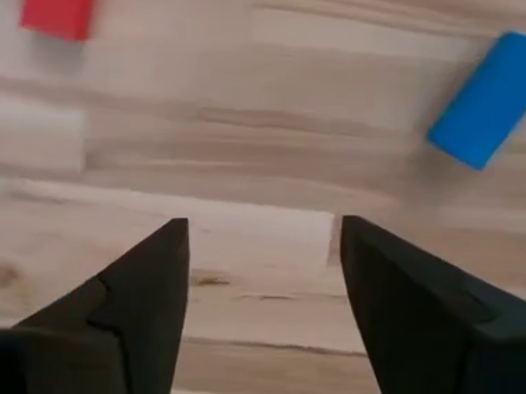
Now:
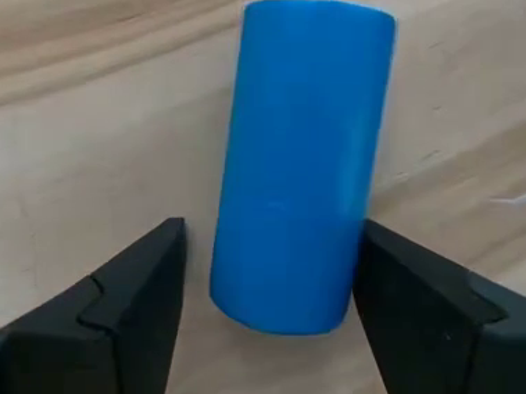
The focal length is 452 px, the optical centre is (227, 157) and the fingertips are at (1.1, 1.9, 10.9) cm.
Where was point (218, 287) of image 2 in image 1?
[435, 130]
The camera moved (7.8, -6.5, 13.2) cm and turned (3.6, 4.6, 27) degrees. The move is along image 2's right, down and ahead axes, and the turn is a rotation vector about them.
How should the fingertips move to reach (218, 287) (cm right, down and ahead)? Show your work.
In image 1: (435, 130)
Lens distortion: small
With the camera's turn undone = (435, 130) rotated by (-3.6, -4.6, -27) degrees = (366, 78)
Shift in y = 78 - 287 = -209 px
Pixels from centre = 78 - 157 = -79 px
Depth = (focal length * move down - pixels from centre * move ahead) / shift = (452 * (-6.5) - (-79) * 13.2) / (-209) = (-2938 - (-1042.8)) / (-209) = -1895.2 / (-209) = 9.1 cm
Right of the camera = (x - centre x) * depth / focal length = (218 - 227) * 9.1 / 452 = -0.2 cm
Down from the camera = (y - centre y) * depth / focal length = (287 - 157) * 9.1 / 452 = 2.6 cm
Offset = (right, down, depth) - fingertips = (-0.2, 2.6, 9.1) - (1.1, 1.9, 10.9) = (-1.3, 0.7, -1.8) cm
Is that point where the fingertips would close? yes
